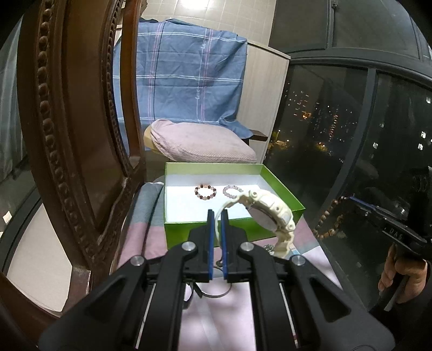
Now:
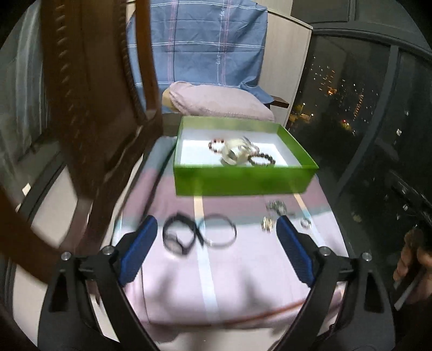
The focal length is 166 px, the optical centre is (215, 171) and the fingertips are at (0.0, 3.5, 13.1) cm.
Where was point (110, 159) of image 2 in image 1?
[99, 218]
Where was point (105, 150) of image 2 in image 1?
[93, 209]
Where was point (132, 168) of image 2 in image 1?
[121, 225]
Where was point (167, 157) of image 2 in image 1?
[153, 206]
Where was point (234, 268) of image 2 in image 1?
[234, 314]
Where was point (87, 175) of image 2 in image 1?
[81, 241]
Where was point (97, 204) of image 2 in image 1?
[94, 271]
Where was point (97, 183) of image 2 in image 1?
[91, 249]
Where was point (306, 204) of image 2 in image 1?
[294, 243]
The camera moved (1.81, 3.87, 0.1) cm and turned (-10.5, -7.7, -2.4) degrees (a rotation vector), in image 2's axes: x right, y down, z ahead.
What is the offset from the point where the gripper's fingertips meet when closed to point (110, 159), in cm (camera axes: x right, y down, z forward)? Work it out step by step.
Match in image 1: (99, 218)
Lens distortion: too large to triangulate
Depth by eye ~ 18.3 cm
Right of the camera ~ -13.6 cm
Down from the camera ~ -1.6 cm
From the fingertips = (right, down, depth) - fingertips = (-13.6, -1.6, 18.3) - (0.0, 3.5, 13.1) = (-13.6, -5.1, 5.2) cm
Would the fingertips close on that exact spot? no
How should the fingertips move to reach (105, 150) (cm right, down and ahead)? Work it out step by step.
Match in image 1: (93, 209)
Lens distortion: too large to triangulate
Depth by eye ~ 17.2 cm
Right of the camera ~ -13.7 cm
Down from the camera ~ -2.6 cm
From the fingertips = (right, down, depth) - fingertips = (-13.7, -2.6, 17.2) - (0.0, 3.5, 13.1) = (-13.7, -6.1, 4.1) cm
Would the fingertips close on that exact spot? no
